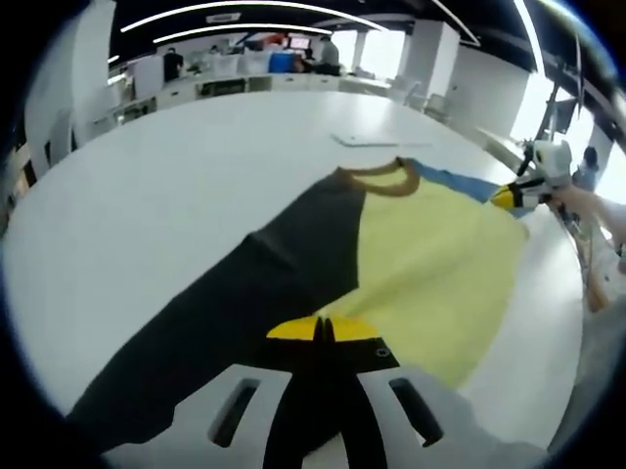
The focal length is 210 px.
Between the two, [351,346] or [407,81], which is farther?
[407,81]

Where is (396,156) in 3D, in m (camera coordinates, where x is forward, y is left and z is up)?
(0.311, -0.123, 0.120)

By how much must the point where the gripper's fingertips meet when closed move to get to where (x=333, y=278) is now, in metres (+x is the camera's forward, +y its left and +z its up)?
(0.022, -0.011, 0.015)

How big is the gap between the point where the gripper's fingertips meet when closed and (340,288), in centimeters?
2.5

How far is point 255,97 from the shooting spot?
57.7 centimetres

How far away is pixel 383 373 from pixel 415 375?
12 mm

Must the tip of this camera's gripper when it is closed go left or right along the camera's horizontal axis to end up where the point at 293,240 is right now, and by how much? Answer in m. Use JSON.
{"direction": "left", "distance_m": 0.020}

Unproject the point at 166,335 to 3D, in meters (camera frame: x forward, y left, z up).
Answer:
(0.094, 0.101, -0.069)

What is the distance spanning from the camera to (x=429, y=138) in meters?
0.493

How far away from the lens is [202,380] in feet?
0.267

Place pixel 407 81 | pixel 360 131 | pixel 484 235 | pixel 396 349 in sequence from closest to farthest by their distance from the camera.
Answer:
pixel 396 349
pixel 484 235
pixel 360 131
pixel 407 81

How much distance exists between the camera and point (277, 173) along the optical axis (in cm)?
23.8

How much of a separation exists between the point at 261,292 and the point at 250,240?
48 mm

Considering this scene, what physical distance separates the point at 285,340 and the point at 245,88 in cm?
326.2

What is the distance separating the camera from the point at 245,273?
0.140 m

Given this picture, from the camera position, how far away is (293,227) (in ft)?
0.583

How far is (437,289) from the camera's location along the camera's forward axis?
5.82 inches

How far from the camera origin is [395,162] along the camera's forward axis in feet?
0.994

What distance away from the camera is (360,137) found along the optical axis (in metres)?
0.369

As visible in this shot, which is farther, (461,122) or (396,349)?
(461,122)

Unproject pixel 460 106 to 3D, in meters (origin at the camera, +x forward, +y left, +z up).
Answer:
(3.306, -3.145, 2.818)

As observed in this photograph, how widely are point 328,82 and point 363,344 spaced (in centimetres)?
247.6

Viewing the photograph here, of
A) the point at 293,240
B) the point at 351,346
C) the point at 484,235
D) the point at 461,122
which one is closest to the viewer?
the point at 351,346

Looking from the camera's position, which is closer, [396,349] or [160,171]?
[396,349]

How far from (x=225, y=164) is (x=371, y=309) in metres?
0.238

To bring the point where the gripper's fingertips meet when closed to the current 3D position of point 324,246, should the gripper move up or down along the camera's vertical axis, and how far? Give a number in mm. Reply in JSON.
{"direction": "up", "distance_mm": 37}

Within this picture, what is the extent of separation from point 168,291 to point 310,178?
0.189 metres
